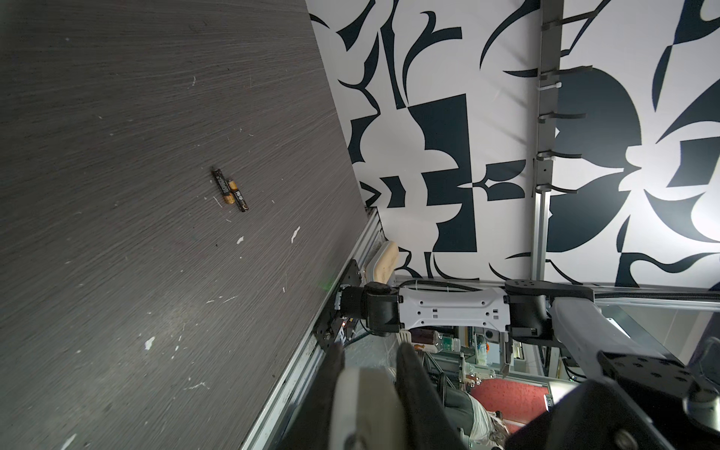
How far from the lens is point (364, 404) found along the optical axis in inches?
2.62

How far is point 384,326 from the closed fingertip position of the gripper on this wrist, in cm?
42.3

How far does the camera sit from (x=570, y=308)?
37.6 centimetres

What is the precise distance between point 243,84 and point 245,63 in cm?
3.2

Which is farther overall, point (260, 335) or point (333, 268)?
point (333, 268)

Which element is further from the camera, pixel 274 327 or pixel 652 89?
pixel 652 89

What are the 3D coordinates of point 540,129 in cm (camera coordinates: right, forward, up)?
(35.5, 52.4, 16.6)

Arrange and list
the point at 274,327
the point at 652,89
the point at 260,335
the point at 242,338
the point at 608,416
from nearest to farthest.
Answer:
the point at 608,416 → the point at 242,338 → the point at 260,335 → the point at 274,327 → the point at 652,89

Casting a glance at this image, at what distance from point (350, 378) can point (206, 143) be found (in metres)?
0.335

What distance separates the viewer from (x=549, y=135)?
52.7 centimetres

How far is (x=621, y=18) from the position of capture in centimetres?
43.4

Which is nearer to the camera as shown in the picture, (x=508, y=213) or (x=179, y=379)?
(x=179, y=379)

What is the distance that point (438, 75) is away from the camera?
563 millimetres

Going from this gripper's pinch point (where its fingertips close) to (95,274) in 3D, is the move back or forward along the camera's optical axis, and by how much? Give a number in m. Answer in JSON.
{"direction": "forward", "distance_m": 0.123}

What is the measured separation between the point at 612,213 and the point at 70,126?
0.903 m

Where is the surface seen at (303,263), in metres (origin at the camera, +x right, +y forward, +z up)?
(-0.122, 0.467, -0.084)

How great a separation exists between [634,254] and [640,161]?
235mm

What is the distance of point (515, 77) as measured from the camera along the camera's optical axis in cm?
52.1

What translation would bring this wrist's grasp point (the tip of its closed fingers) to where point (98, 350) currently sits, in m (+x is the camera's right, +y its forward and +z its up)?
(-0.232, 0.122, -0.058)

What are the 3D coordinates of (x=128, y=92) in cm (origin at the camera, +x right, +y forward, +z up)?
(-23.3, 24.3, 11.0)

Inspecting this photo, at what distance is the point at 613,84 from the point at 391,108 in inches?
17.19

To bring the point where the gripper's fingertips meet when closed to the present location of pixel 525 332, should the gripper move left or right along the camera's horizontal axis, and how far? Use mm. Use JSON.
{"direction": "right", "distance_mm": 260}

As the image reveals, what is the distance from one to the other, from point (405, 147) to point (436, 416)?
64.9 cm

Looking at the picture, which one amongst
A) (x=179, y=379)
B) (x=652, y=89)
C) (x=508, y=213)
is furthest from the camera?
(x=508, y=213)

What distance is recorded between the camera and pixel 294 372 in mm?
431

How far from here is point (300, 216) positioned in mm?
469

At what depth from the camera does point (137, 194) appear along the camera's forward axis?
0.807 ft
